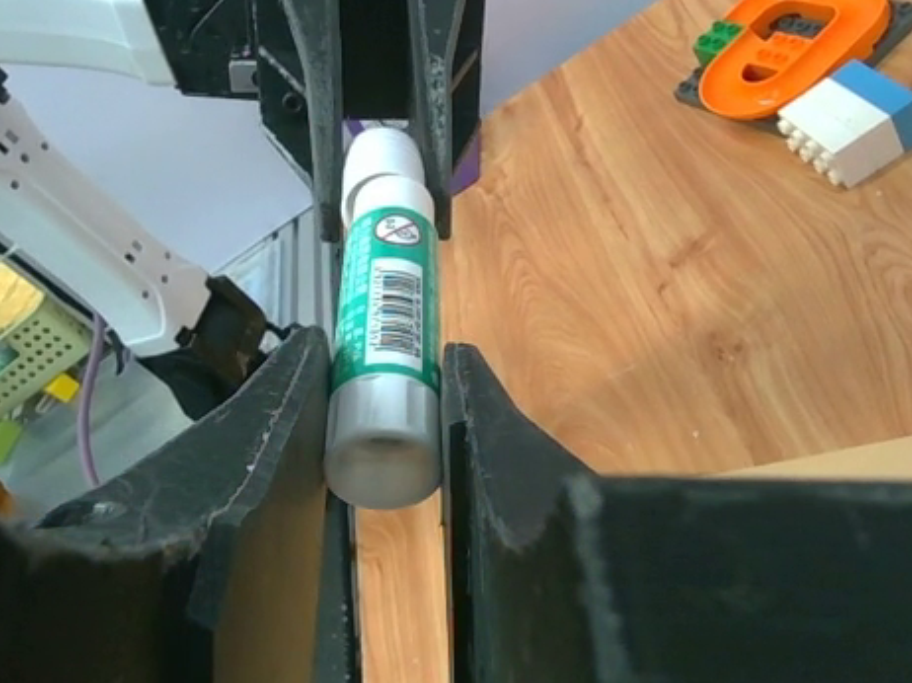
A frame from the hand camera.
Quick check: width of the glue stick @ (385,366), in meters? 0.017 m
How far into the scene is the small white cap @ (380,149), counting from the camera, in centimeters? 19.3 cm
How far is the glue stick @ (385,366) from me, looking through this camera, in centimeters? 13.6 cm
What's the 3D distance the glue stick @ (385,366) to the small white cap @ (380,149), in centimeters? 7.1 cm
